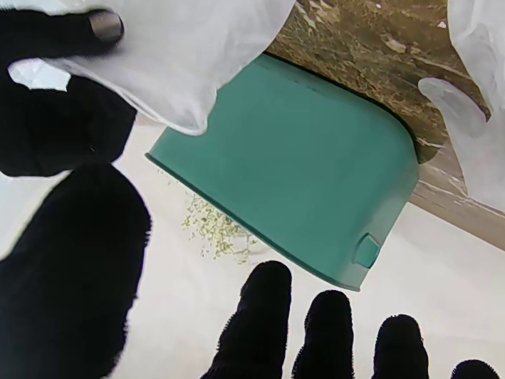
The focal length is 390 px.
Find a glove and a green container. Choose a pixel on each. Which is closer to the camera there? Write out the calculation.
Glove: pixel (28, 131), depth ≈ 22.0 cm
Green container: pixel (301, 162), depth ≈ 33.0 cm
Comparison: 22.0 < 33.0
Closer: glove
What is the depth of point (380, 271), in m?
0.626
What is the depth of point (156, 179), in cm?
87.9
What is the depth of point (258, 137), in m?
0.346
